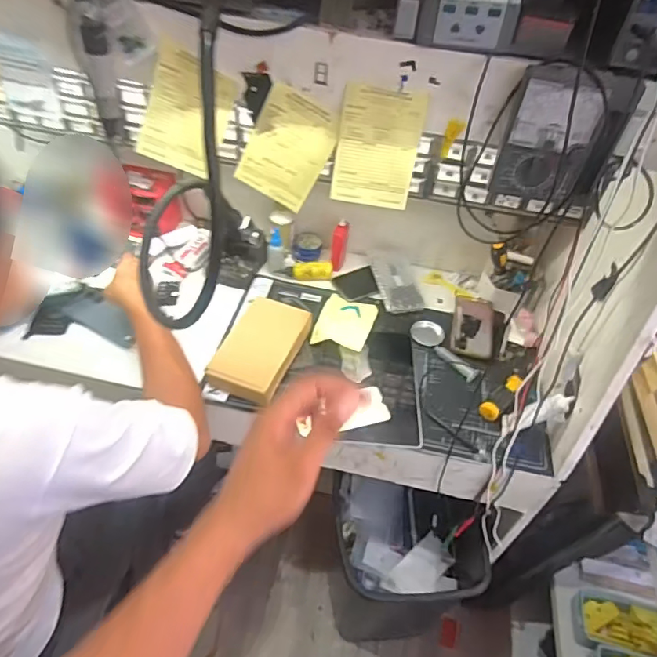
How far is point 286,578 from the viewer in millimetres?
1354

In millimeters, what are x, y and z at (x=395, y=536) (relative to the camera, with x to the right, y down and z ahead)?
(152, 471, 1128)

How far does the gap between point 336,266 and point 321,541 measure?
2.592 feet

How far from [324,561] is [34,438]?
3.397 ft

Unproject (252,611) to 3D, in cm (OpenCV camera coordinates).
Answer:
(-19.7, 73.7, 129.8)

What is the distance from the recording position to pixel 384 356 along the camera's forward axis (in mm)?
932

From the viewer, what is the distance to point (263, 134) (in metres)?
0.680

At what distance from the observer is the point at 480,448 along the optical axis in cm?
81.0

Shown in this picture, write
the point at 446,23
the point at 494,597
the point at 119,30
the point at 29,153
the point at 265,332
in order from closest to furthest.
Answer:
the point at 446,23 → the point at 119,30 → the point at 265,332 → the point at 29,153 → the point at 494,597

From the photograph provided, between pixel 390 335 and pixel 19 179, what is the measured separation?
936 mm

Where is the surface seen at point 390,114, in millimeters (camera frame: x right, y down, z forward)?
(78, -271, 632)

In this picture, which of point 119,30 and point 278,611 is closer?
point 119,30

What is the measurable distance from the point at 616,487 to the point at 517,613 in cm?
64.4

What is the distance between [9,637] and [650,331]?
94.1cm

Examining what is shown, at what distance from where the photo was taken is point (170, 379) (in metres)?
0.790

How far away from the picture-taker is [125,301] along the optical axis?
2.750ft

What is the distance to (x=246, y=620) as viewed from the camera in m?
1.285

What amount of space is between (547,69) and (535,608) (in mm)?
1326

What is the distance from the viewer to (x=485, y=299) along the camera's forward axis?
42.59 inches

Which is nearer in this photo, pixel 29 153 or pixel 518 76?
pixel 518 76

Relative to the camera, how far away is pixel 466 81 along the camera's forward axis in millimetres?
593

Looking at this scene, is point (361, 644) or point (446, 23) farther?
point (361, 644)

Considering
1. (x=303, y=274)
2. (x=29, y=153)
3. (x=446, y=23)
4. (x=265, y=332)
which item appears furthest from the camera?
(x=29, y=153)
